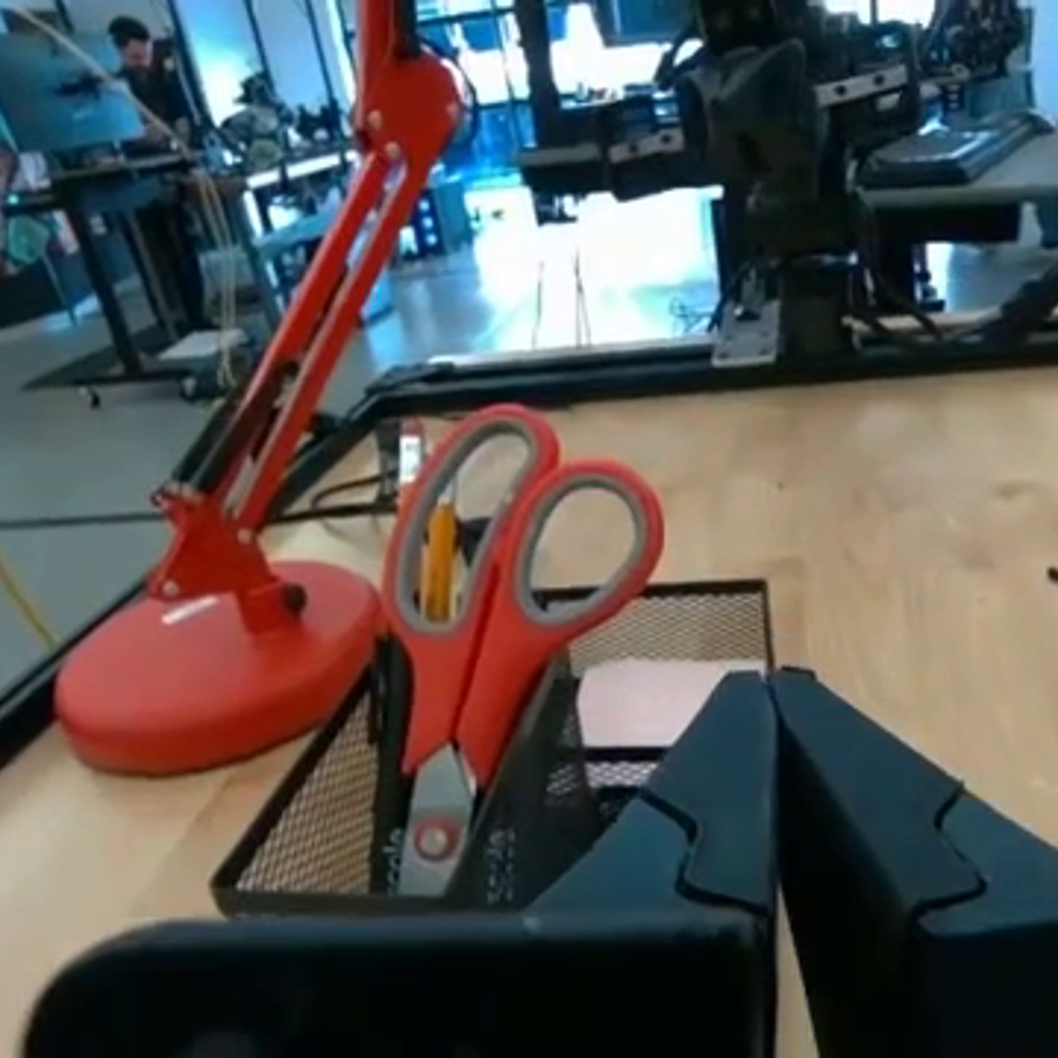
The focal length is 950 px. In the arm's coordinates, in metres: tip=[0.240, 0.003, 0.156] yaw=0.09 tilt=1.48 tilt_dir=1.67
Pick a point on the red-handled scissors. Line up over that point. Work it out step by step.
Red-handled scissors: pixel (495, 601)
Spot straight below the gripper: below the picture
Offset right in the picture ≈ -0.064 m
Offset up in the picture ≈ 0.133 m
Picture right, in the arm's axes = (cos(yaw), sin(yaw)) = (cos(0.09), sin(0.09)) = (0.996, 0.090)
Picture up, in the arm's axes = (-sin(yaw), cos(yaw)) = (-0.090, 0.996)
Move = offset right · picture right + offset up · picture up = -0.064 · (0.996, 0.090) + 0.133 · (-0.090, 0.996) = (-0.076, 0.127) m
Target = tip + move = (0.240, 0.003) + (-0.076, 0.127) = (0.164, 0.130) m
Distance to move = √((-0.076)² + 0.127²) = 0.148 m
Lined up to begin with (within 0.02 m)? 0.148 ≥ 0.02, so no
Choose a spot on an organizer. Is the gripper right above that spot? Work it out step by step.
Organizer: pixel (324, 815)
Spot straight below the gripper: below the picture
Offset right in the picture ≈ -0.113 m
Offset up in the picture ≈ 0.103 m
Picture right, in the arm's axes = (cos(yaw), sin(yaw)) = (cos(0.09), sin(0.09)) = (0.996, 0.090)
Picture up, in the arm's axes = (-sin(yaw), cos(yaw)) = (-0.090, 0.996)
Move = offset right · picture right + offset up · picture up = -0.113 · (0.996, 0.090) + 0.103 · (-0.090, 0.996) = (-0.122, 0.092) m
Target = tip + move = (0.240, 0.003) + (-0.122, 0.092) = (0.118, 0.095) m
Distance to move = √((-0.122)² + 0.092²) = 0.153 m
Lined up (within 0.02 m)? 0.153 ≥ 0.02, so no
